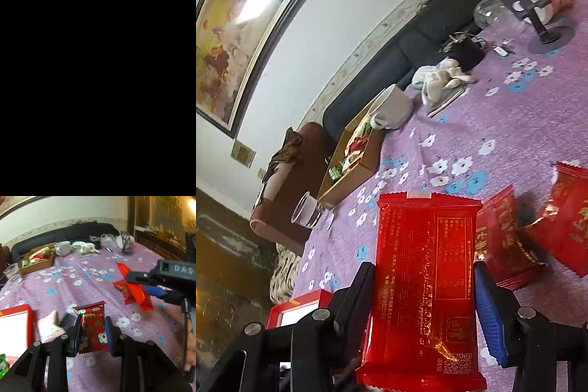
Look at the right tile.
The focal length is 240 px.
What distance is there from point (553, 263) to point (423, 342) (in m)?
0.095

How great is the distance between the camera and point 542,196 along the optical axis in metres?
0.154

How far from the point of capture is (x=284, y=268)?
2.243 m

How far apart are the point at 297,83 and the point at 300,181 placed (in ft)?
2.632

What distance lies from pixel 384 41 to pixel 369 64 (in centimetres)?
21.1

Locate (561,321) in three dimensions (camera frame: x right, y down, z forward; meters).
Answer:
(0.095, 0.072, 0.099)

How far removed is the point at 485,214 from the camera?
0.168 meters

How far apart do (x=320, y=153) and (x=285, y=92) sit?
0.643 metres

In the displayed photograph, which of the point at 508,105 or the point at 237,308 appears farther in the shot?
the point at 237,308

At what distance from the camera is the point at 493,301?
8.0cm

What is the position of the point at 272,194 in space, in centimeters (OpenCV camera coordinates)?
(-73.3, -1.7, 135.2)

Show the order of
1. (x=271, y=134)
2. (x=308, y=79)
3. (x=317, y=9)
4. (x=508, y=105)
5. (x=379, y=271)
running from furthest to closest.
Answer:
(x=271, y=134) → (x=308, y=79) → (x=317, y=9) → (x=508, y=105) → (x=379, y=271)

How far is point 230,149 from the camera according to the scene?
2189mm

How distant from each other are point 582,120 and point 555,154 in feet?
0.142

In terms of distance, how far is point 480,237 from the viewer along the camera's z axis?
162 millimetres

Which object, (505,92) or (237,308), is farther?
(237,308)

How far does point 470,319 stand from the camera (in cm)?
9.7

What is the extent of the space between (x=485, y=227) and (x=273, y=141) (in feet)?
7.697

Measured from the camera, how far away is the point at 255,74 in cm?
156.6

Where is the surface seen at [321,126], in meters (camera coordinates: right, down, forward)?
(-0.598, -0.580, 1.905)

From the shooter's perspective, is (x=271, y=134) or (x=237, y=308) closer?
(x=271, y=134)

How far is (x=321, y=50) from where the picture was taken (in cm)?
144.4

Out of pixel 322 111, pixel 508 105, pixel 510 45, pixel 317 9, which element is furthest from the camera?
pixel 322 111
